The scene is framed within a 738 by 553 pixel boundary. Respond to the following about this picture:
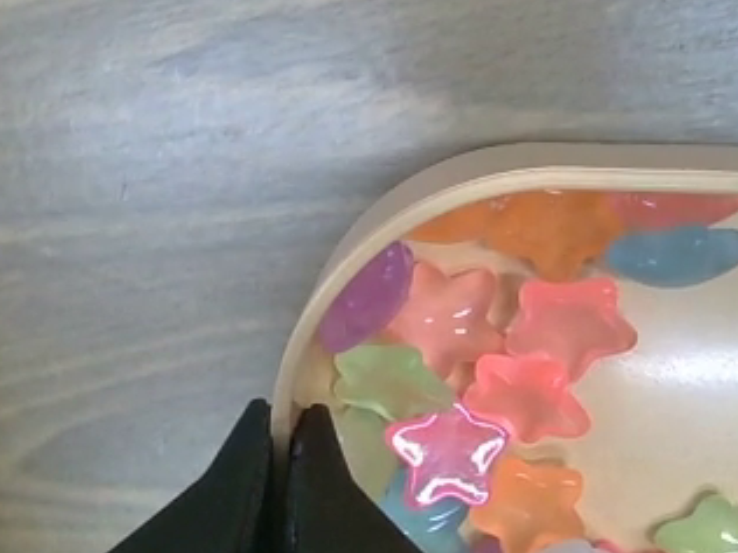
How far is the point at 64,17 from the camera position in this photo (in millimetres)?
168

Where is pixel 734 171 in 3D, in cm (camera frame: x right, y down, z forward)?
(6.0, -1.7, 15.5)

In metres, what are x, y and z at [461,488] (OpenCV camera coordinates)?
(0.017, 0.040, 0.171)

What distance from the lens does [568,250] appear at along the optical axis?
0.536ft

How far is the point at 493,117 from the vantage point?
165 mm

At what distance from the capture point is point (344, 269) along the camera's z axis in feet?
0.490

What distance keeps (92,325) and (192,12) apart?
6.4 cm

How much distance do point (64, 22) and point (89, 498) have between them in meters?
0.096

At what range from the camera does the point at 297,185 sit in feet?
0.560

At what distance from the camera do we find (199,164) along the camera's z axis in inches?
6.75

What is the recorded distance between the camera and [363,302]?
164 millimetres

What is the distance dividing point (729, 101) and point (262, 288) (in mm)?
90

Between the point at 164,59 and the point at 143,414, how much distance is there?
0.231ft

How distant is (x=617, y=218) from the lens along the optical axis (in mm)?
162

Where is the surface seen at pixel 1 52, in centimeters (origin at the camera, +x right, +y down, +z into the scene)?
(-6.9, -4.2, 17.0)

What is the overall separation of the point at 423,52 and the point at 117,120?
0.191ft

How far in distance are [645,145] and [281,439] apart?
0.275 ft

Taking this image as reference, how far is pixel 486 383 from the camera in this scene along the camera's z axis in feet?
0.556
